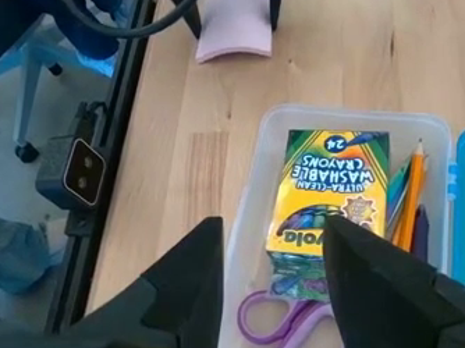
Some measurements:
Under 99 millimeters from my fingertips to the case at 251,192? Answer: No
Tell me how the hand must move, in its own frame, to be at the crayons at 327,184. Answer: 52 millimeters to the right, 62 millimeters down and 177 millimeters forward
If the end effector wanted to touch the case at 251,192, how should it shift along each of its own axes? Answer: 3 millimeters to the right, 85 millimeters down and 214 millimeters forward
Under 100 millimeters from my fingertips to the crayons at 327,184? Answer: No
